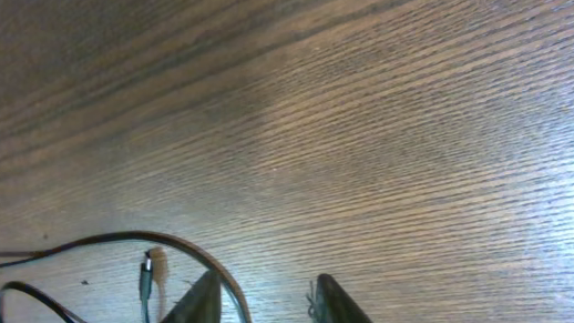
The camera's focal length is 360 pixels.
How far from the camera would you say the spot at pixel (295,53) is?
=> Close to 135 mm.
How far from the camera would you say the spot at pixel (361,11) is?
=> Close to 123 mm.
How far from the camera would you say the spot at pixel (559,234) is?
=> Close to 130 mm.
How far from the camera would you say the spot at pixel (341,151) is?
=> Close to 143 mm.
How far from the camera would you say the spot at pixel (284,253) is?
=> Close to 169 mm.
